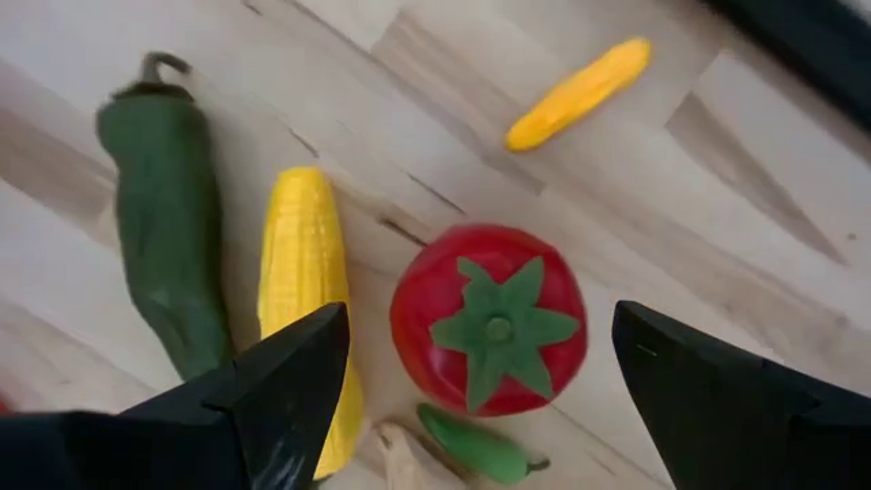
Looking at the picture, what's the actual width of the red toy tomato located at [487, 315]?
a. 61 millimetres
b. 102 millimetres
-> a
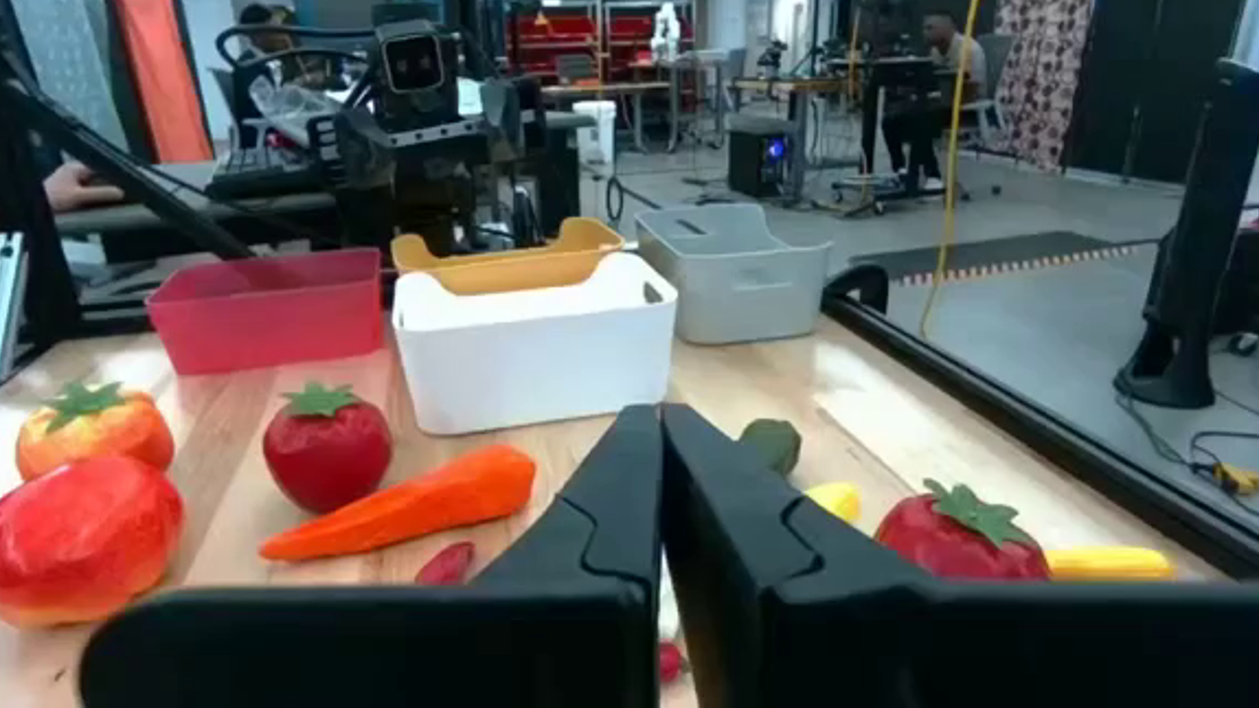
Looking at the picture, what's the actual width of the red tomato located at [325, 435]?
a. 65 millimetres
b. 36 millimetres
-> a
